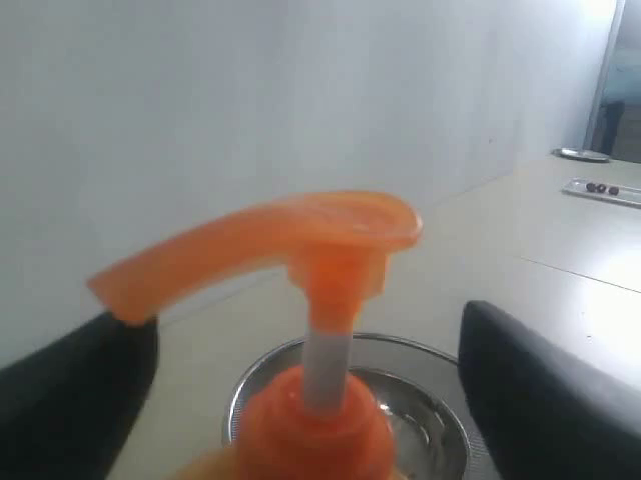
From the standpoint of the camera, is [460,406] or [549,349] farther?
[460,406]

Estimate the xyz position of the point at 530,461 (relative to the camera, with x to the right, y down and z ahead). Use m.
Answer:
(0.038, 0.044, 0.089)

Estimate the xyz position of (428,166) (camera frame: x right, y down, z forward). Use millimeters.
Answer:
(221, -103, 998)

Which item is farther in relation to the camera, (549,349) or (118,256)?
(118,256)

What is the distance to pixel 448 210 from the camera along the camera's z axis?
3.520 ft

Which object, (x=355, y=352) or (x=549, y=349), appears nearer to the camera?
(x=549, y=349)

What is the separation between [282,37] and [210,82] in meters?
0.116

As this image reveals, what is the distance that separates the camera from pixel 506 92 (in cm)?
125.0

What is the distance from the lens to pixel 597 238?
937 mm

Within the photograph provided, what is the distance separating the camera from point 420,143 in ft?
3.086

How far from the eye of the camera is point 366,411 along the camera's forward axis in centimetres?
11.0

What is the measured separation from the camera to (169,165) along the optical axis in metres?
0.499

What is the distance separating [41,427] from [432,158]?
0.980 metres

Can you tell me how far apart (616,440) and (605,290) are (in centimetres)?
75.8

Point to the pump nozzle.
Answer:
(271, 241)

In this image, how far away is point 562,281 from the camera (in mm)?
744

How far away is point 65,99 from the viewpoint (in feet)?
1.313

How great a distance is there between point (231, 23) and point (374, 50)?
0.291 meters
